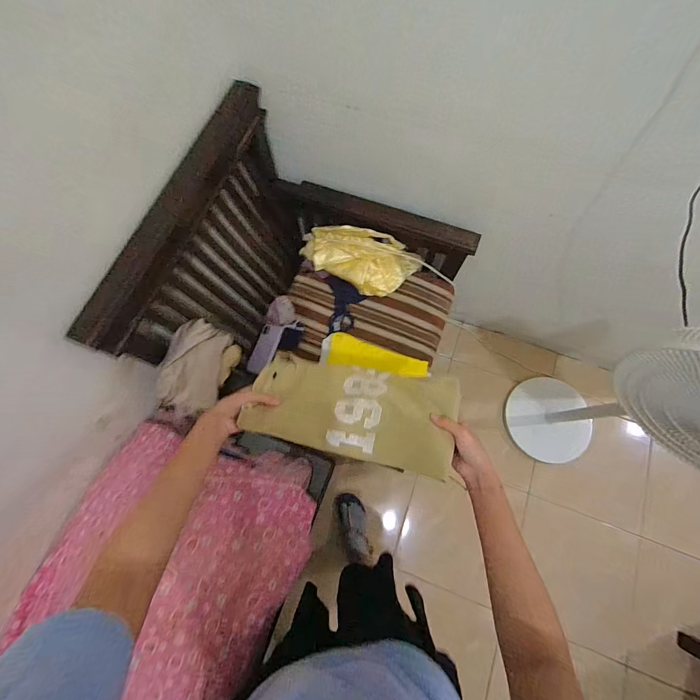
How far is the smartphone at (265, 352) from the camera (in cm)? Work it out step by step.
Edges: (276, 325), (254, 374)
Physical span parallel to the image plane ≈ 15.8 cm
Span in pixels = √((276 − 254)² + (374 − 325)²) = 54 px
Focal length ≈ 340 px
Depth = focal length × physical span / span in pixels = 340 × 15.8 / 54 = 99.5 cm
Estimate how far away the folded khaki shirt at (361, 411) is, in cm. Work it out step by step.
Edges: (240, 411), (452, 460)
Physical span parallel to the image plane ≈ 36.3 cm
Span in pixels = √((452 − 240)² + (460 − 411)²) = 218 px
Depth = focal length × physical span / span in pixels = 340 × 36.3 / 218 = 56.6 cm
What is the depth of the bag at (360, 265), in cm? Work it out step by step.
Edges: (312, 228), (408, 278)
Physical span parallel to the image plane ≈ 32.6 cm
Span in pixels = √((408 − 312)² + (278 − 228)²) = 108 px
Depth = focal length × physical span / span in pixels = 340 × 32.6 / 108 = 102.6 cm
